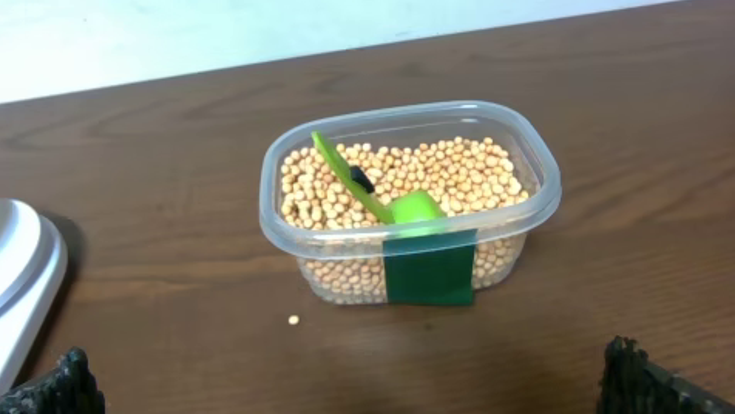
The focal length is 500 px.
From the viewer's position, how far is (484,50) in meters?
0.545

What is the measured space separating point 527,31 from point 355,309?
1.362ft

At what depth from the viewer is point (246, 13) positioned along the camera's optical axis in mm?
555

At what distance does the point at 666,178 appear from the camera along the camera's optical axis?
0.354 m

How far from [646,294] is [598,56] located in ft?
1.004

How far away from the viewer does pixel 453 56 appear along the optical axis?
1.773 feet

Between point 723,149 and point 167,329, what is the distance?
0.401 m

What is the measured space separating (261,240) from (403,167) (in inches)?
4.47

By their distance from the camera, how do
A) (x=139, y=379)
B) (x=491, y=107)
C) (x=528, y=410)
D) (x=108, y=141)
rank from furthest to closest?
(x=108, y=141) > (x=491, y=107) > (x=139, y=379) > (x=528, y=410)

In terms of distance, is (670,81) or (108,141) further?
(108,141)

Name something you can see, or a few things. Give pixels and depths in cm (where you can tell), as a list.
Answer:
- loose bean (295, 318): 29.1 cm
- tub (430, 266): 26.0 cm
- green scoop (420, 209)

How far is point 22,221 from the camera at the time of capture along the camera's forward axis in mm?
331

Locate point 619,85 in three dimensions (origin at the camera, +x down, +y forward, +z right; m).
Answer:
(-0.107, 0.456, 0.222)

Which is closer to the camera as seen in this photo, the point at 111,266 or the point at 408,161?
the point at 408,161

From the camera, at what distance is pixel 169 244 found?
35.5cm

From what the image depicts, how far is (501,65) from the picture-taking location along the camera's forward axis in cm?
51.2

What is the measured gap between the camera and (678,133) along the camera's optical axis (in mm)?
392

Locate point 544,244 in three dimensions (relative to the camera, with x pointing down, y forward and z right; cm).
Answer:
(2.4, 31.8, 11.0)
